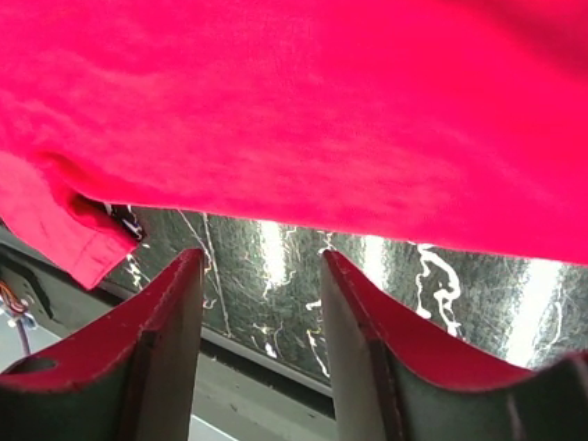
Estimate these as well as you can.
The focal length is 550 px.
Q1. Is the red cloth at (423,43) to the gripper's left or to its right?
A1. right

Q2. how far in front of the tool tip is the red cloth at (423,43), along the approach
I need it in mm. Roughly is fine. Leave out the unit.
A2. 63

